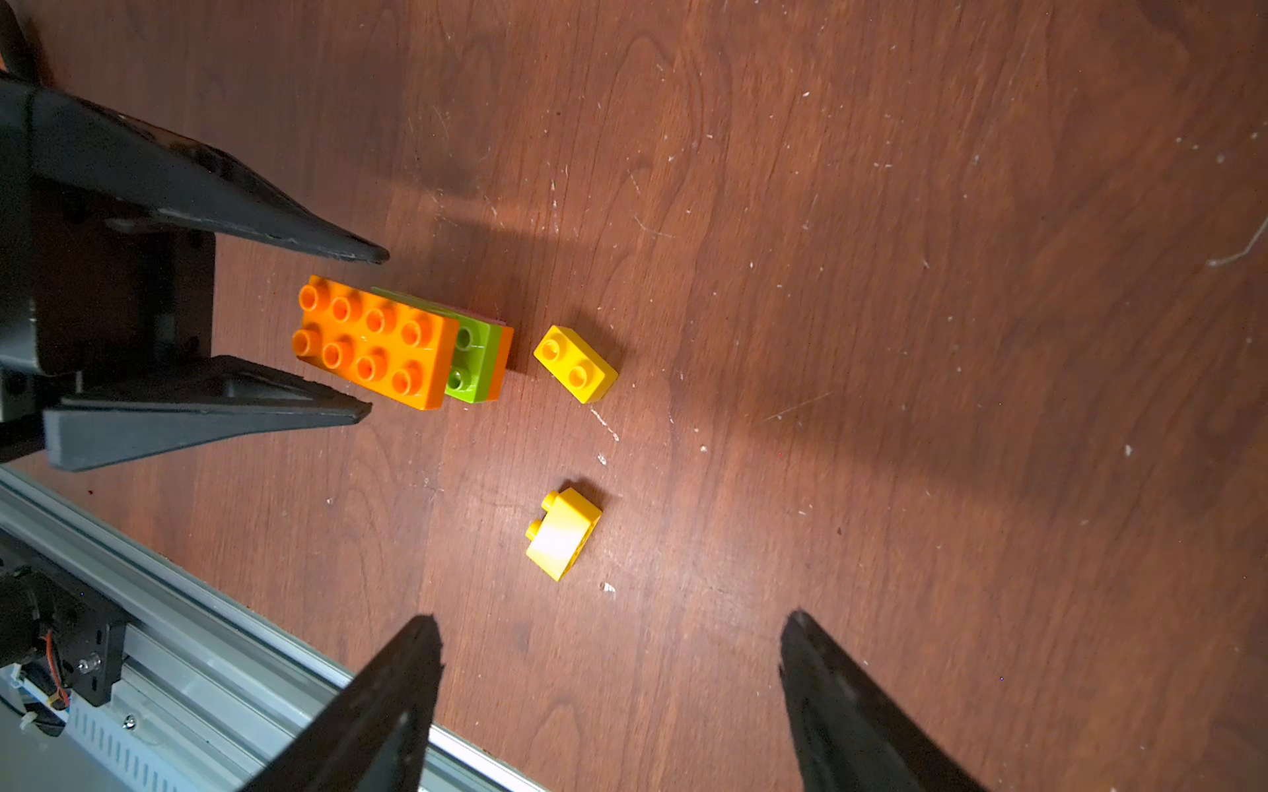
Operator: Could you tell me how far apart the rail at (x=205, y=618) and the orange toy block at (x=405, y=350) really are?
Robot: 30.1 cm.
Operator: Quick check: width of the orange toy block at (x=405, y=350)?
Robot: 3.3 cm.
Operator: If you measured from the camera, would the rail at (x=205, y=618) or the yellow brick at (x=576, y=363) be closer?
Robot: The yellow brick.
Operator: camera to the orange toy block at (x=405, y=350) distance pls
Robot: 16.0 cm.
